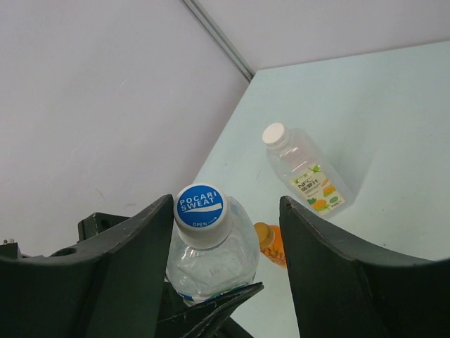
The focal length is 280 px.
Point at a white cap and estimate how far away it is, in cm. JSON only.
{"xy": [200, 205], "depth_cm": 14.3}
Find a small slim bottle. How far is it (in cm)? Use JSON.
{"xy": [297, 162], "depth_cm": 41.9}
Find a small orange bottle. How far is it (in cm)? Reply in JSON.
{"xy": [269, 234], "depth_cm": 46.8}
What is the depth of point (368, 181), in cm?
51.9
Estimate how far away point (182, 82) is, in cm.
87.0
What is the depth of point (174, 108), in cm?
86.6
